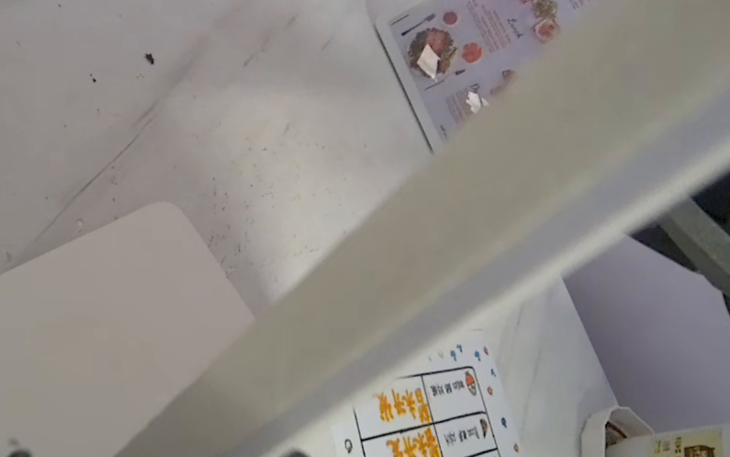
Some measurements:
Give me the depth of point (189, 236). approximately 33.1 cm
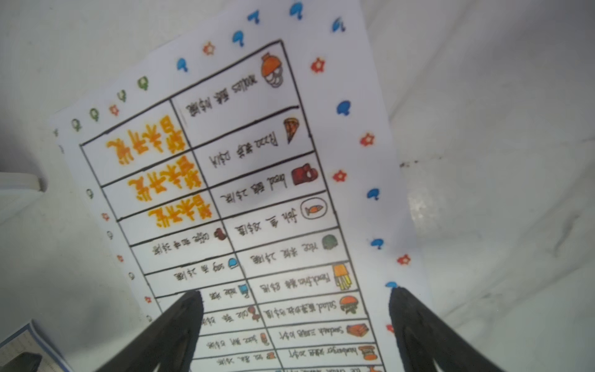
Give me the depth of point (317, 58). approximately 10.1 cm
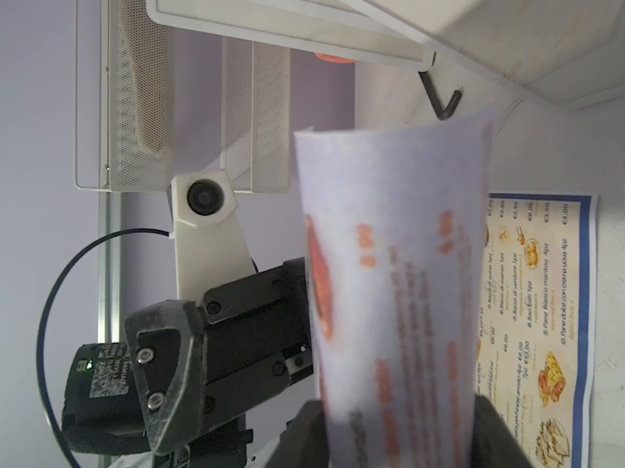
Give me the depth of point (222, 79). approximately 67.7 cm
